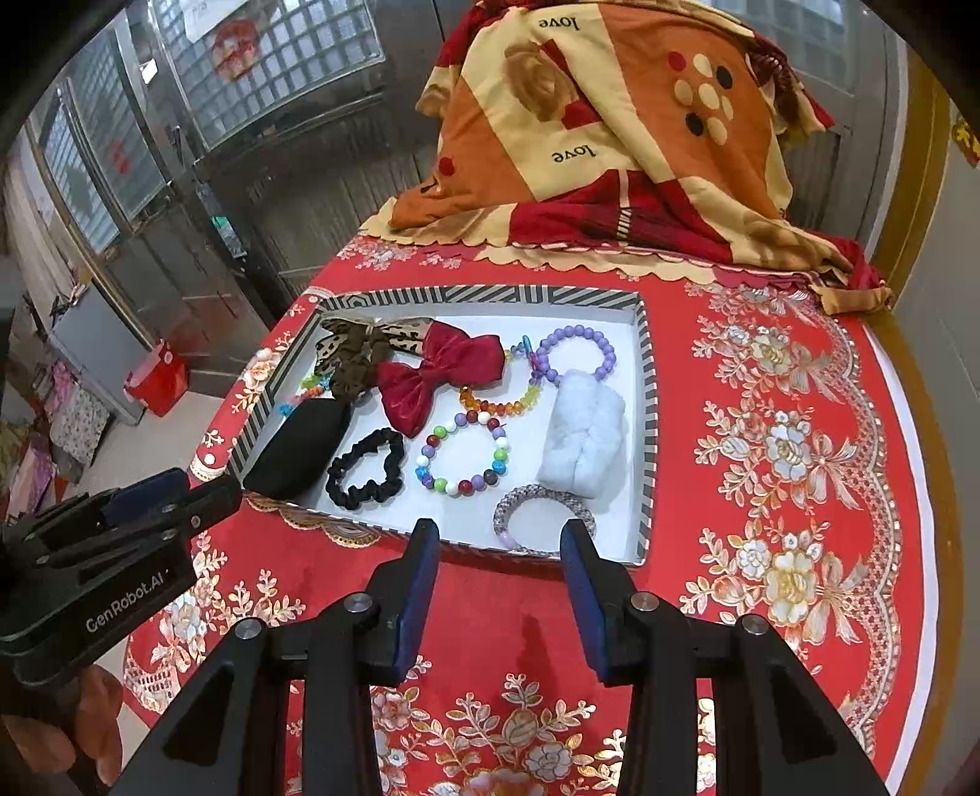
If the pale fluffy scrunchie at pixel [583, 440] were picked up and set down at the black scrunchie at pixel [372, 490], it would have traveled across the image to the left.
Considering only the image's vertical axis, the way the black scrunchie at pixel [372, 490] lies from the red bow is down.
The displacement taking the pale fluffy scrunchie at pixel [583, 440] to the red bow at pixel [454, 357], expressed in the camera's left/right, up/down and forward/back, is 8.6 centimetres to the left, 6.6 centimetres up and 7.9 centimetres forward.
